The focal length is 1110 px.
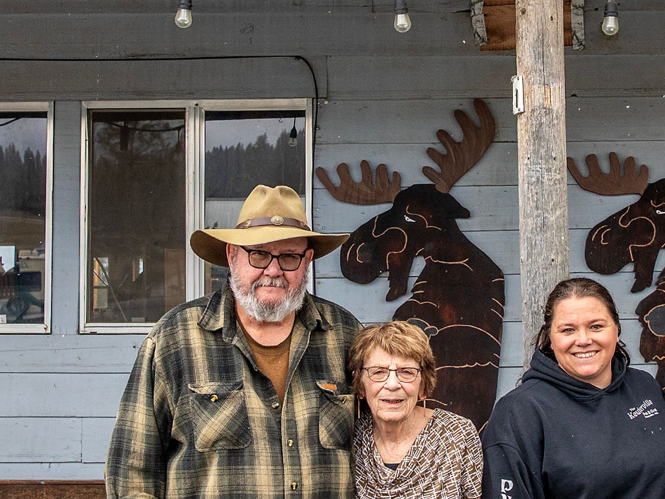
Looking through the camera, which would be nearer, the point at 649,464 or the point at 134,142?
the point at 649,464

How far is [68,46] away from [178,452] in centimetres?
273

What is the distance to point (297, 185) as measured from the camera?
16.3 feet

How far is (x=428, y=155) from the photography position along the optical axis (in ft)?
16.1

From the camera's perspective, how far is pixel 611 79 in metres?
4.89

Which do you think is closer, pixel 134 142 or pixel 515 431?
pixel 515 431

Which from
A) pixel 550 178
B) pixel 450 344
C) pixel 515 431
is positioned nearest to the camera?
pixel 515 431

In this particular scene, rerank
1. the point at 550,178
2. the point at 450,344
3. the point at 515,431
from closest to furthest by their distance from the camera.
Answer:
the point at 515,431
the point at 550,178
the point at 450,344

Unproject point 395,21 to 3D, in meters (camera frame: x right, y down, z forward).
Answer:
(0.27, -0.96, 4.60)

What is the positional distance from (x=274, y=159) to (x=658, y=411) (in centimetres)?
253

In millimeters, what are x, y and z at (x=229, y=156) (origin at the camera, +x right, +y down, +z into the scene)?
(-463, -424, 5037)

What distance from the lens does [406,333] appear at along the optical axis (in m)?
2.80

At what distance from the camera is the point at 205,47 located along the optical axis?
16.4ft

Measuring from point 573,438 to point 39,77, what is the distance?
323 cm

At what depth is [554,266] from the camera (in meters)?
3.48

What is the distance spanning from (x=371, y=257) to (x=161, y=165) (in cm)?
105

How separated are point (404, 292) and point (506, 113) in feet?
3.02

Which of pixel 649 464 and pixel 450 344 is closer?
pixel 649 464

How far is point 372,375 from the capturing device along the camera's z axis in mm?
2808

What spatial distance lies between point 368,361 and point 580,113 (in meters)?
2.48

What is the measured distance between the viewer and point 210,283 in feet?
16.5

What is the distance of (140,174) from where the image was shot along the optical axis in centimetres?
509

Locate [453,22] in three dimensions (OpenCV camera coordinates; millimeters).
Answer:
(545, -1024, 4933)
